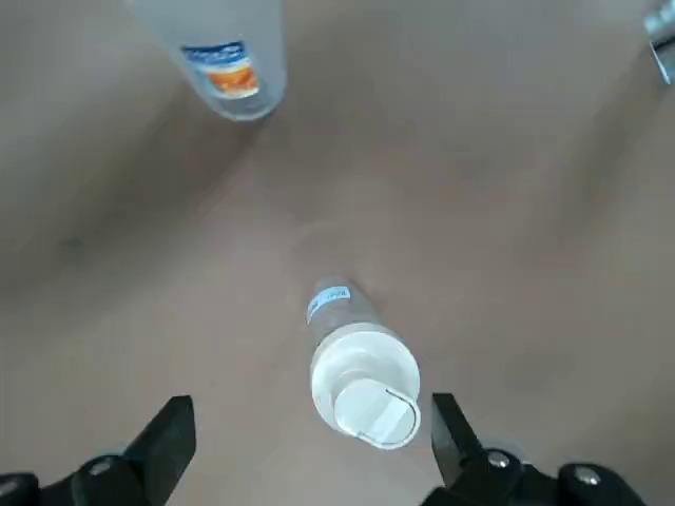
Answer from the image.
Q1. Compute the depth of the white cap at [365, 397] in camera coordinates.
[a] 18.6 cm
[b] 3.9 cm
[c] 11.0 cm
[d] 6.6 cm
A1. [a] 18.6 cm

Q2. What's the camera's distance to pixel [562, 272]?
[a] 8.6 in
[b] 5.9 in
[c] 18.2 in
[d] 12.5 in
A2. [c] 18.2 in

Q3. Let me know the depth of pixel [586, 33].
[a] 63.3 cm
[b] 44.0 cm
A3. [b] 44.0 cm

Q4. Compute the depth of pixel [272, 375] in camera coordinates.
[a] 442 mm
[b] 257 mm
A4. [a] 442 mm

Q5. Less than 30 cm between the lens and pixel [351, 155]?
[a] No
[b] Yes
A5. [a] No

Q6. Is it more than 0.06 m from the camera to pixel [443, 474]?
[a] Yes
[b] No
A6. [a] Yes

